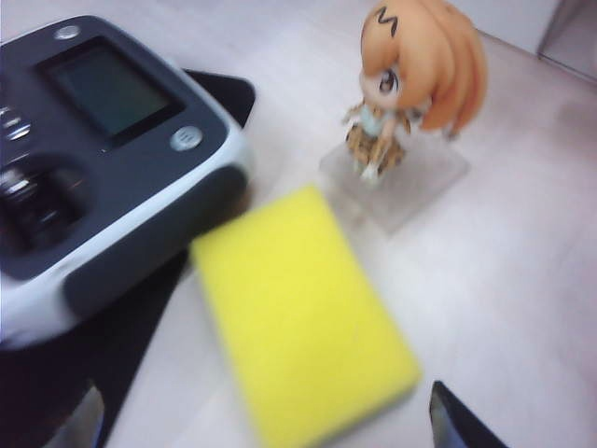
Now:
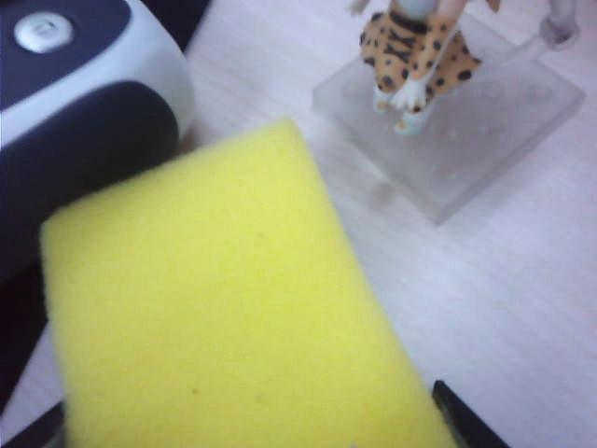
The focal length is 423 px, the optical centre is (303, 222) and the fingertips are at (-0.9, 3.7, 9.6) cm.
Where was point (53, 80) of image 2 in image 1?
[193, 167]
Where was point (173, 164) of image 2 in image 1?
[255, 210]
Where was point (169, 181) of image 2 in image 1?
[255, 219]
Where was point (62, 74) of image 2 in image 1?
[197, 164]
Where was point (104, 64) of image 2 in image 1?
[218, 157]
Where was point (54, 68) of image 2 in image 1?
[194, 160]
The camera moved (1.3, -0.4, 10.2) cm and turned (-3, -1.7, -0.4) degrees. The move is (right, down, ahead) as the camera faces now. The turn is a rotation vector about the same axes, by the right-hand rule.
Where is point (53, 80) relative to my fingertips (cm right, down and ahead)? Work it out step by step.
Same point in image 1: (193, 167)
Lens distortion: small
Corrected for the turn = (193, 167) rotated by (3, 1.7, 0.4) degrees = (206, 144)
Shift in x = 206 - 53 = 153 px
Pixels from centre = 206 - 303 = -97 px
Depth = (focal length * move right - pixels from centre * move ahead) / shift = (423 * 1.3 - (-97) * 10.2) / 153 = (549.9 - (-989.4)) / 153 = 1539.3 / 153 = 10.1 cm
Right of the camera = (x - centre x) * depth / focal length = (53 - 303) * 10.1 / 423 = -6.0 cm
Down from the camera = (y - centre y) * depth / focal length = (80 - 222) * 10.1 / 423 = -3.4 cm
Offset = (right, down, depth) - fingertips = (-6.0, -3.4, 10.1) - (-0.9, 3.7, 9.6) = (-5.1, -7.1, 0.5) cm
Between the fingers? no
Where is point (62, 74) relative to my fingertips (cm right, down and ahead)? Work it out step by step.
Same point in image 1: (197, 164)
Lens distortion: small
Corrected for the turn = (197, 164) rotated by (3, 1.7, 0.4) degrees = (210, 141)
Shift in x = 210 - 62 = 148 px
Pixels from centre = 210 - 303 = -93 px
Depth = (focal length * move right - pixels from centre * move ahead) / shift = (423 * 1.3 - (-93) * 10.2) / 148 = (549.9 - (-948.6)) / 148 = 1498.5 / 148 = 10.1 cm
Right of the camera = (x - centre x) * depth / focal length = (62 - 303) * 10.1 / 423 = -5.8 cm
Down from the camera = (y - centre y) * depth / focal length = (74 - 222) * 10.1 / 423 = -3.5 cm
Offset = (right, down, depth) - fingertips = (-5.8, -3.5, 10.1) - (-0.9, 3.7, 9.6) = (-4.9, -7.2, 0.5) cm
Between the fingers? no
